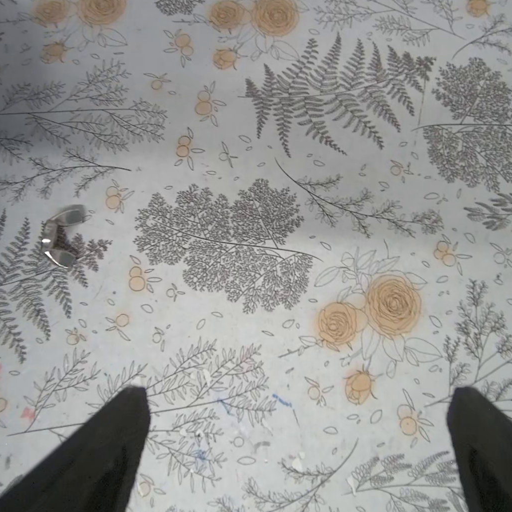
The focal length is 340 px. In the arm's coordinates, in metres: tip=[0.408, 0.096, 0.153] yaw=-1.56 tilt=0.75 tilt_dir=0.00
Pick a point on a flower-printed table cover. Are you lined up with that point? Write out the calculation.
Flower-printed table cover: pixel (378, 132)
Where the gripper would land if it went straight down: (297, 358)
Offset right in the image: about 0.061 m
Offset up in the image: about 0.154 m
Image right, in the arm's axes = (cos(yaw), sin(yaw)) = (cos(-1.56), sin(-1.56)) = (0.011, -1.000)
Image up, in the arm's axes = (-sin(yaw), cos(yaw)) = (1.000, 0.011)
Move = offset right * image right + offset up * image up = 0.061 * (0.011, -1.000) + 0.154 * (1.000, 0.011) = (0.155, -0.059) m
Goal = tip + move = (0.408, 0.096) + (0.155, -0.059) = (0.563, 0.037) m
Distance to move = sqrt(0.155^2 + (-0.059)^2) = 0.166 m
Lined up (within 0.02 m)? 0.166 >= 0.02, so no
